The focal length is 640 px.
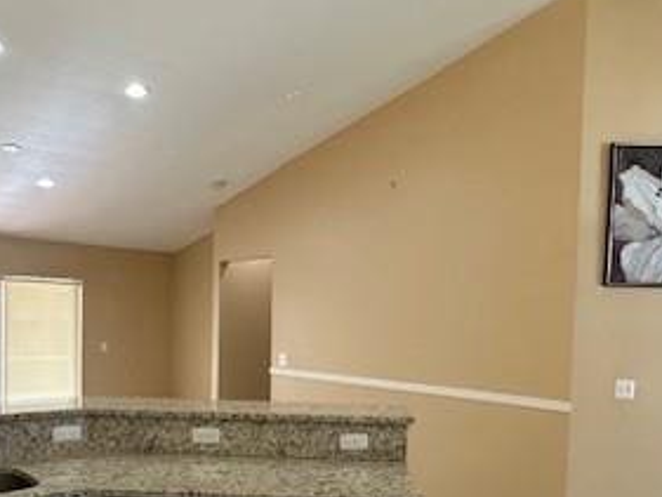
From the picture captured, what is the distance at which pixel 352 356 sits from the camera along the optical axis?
5.10 meters

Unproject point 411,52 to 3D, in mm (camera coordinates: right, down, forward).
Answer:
(506, -1205, 4440)

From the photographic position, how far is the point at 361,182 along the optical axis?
525cm

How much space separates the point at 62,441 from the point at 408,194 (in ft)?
10.2

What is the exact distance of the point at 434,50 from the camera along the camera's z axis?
4.46 meters

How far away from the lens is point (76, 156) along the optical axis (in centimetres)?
530

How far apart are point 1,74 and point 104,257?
14.9ft

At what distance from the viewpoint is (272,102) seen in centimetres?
477

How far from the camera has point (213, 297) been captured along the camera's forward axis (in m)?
7.57

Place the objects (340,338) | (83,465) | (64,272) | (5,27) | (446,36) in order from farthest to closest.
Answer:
(64,272) > (340,338) > (446,36) > (5,27) > (83,465)

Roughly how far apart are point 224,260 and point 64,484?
189 inches

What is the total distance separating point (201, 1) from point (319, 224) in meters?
2.38

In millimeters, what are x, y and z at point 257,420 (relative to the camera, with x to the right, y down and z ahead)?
(-310, 733, 2576)

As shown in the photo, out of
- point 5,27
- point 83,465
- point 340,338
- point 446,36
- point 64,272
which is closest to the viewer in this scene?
point 83,465

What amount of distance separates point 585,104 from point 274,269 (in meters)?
3.13

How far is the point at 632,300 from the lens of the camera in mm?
3671

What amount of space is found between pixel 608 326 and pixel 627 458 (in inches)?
30.2

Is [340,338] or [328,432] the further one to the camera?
[340,338]

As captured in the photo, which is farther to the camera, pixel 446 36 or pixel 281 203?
pixel 281 203

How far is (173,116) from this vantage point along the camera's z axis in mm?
4753

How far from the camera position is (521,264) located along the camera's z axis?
4.03 meters

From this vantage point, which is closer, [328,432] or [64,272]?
[328,432]

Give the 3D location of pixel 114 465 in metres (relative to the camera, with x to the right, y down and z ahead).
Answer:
(-0.86, 0.87, 2.39)
